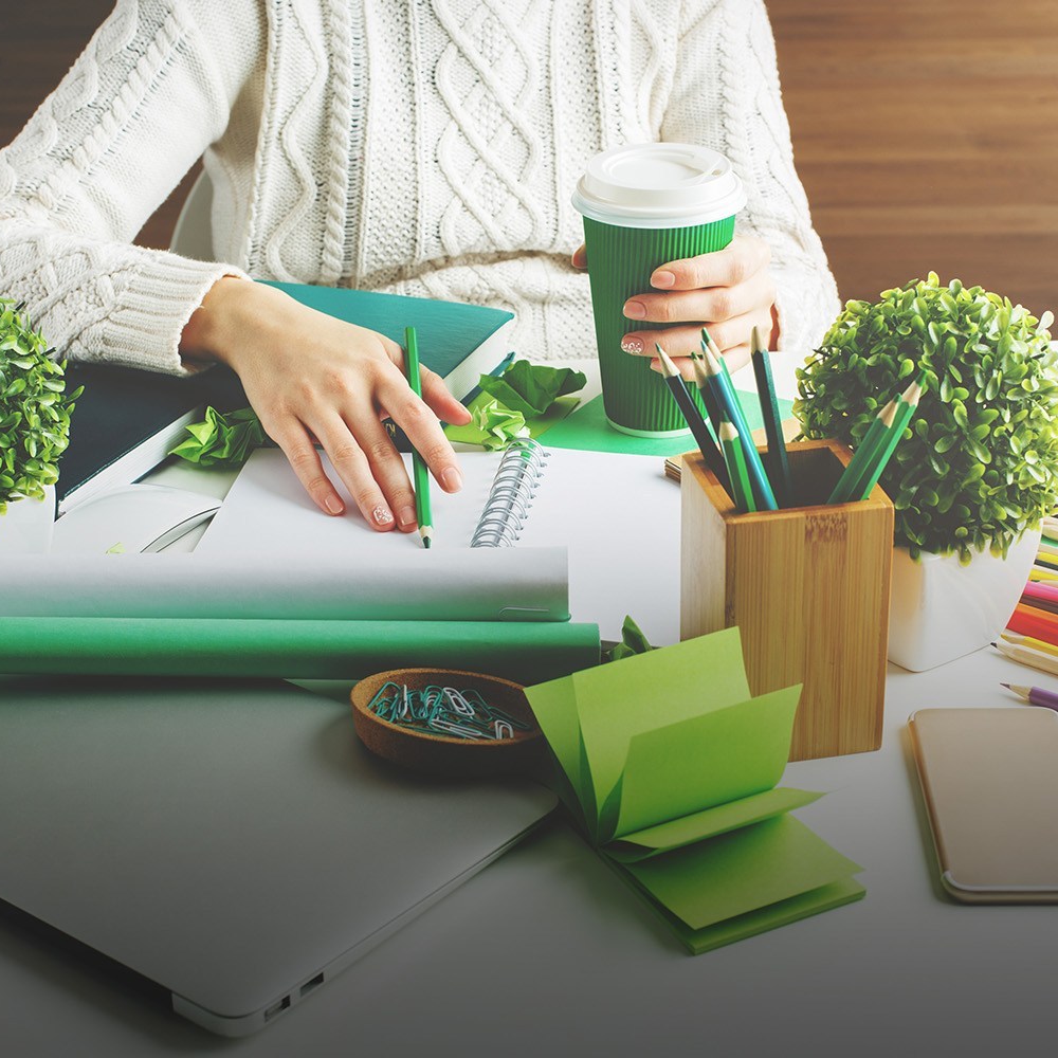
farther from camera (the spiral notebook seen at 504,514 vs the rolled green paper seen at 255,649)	spiral notebook
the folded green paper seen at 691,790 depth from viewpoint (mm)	876
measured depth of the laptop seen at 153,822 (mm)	880
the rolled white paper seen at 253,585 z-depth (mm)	978
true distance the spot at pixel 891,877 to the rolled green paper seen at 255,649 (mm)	298
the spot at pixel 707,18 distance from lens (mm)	1533
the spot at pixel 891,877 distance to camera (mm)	883
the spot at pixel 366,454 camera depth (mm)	1169
